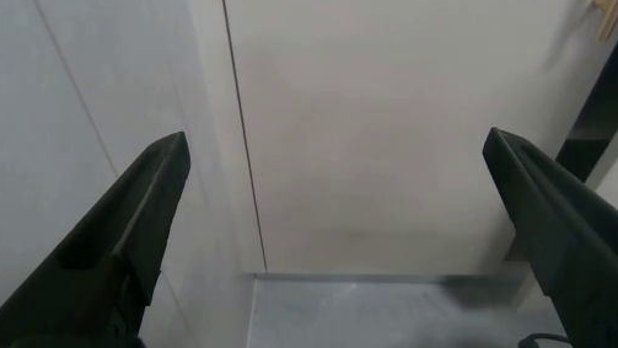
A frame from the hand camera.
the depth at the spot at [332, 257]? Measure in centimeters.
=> Approximately 64.3 cm.
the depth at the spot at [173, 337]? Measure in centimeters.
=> Approximately 35.1 cm.
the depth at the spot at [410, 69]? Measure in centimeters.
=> Approximately 40.7 cm.
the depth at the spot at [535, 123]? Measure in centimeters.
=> Approximately 44.9 cm.
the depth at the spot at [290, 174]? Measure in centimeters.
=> Approximately 51.5 cm.
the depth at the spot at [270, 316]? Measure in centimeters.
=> Approximately 71.5 cm.
